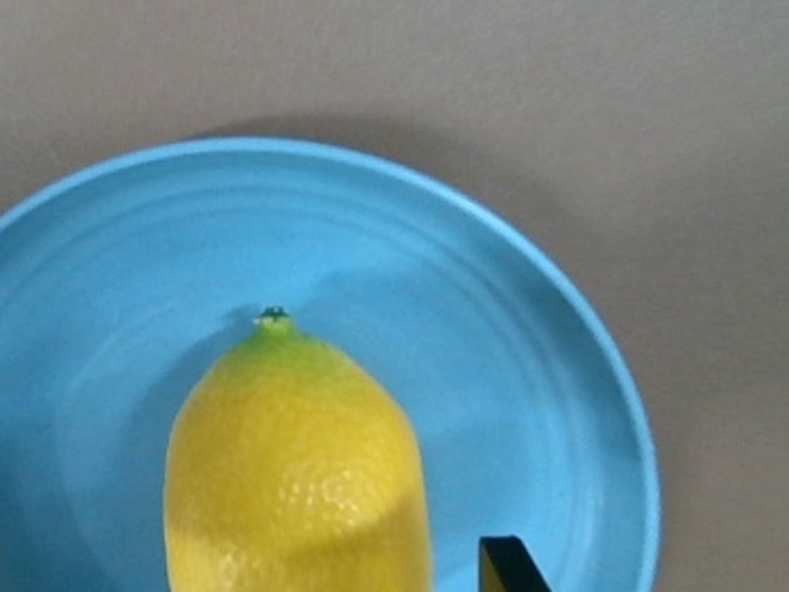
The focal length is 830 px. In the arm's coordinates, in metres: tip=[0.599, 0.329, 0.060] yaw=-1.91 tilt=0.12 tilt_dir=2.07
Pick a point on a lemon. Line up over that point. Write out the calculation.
Lemon: at (294, 490)
Where the gripper would land: (237, 548)
Error right in the image ≈ 0.011 m
Error up in the image ≈ 0.011 m
Image right, in the arm's axes = (cos(yaw), sin(yaw)) = (cos(-1.91), sin(-1.91)) = (-0.333, -0.943)
Image up, in the arm's axes = (-sin(yaw), cos(yaw)) = (0.943, -0.333)
Move = error right · image right + error up · image up = 0.011 · (-0.333, -0.943) + 0.011 · (0.943, -0.333) = (0.007, -0.014) m
Target = tip + move = (0.599, 0.329) + (0.007, -0.014) = (0.606, 0.315) m
Distance to move = √(0.007² + (-0.014)²) = 0.016 m
Already lined up (within 0.02 m)? 0.016 < 0.02, so yes
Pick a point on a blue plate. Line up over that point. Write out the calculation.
Blue plate: at (45, 362)
Where the gripper would land: (237, 548)
Error right in the image ≈ -0.057 m
Error up in the image ≈ 0.020 m
Image right, in the arm's axes = (cos(yaw), sin(yaw)) = (cos(-1.91), sin(-1.91)) = (-0.333, -0.943)
Image up, in the arm's axes = (-sin(yaw), cos(yaw)) = (0.943, -0.333)
Move = error right · image right + error up · image up = -0.057 · (-0.333, -0.943) + 0.020 · (0.943, -0.333) = (0.038, 0.047) m
Target = tip + move = (0.599, 0.329) + (0.038, 0.047) = (0.637, 0.376) m
Distance to move = √(0.038² + 0.047²) = 0.060 m
Already lined up (within 0.02 m)? 0.060 ≥ 0.02, so no
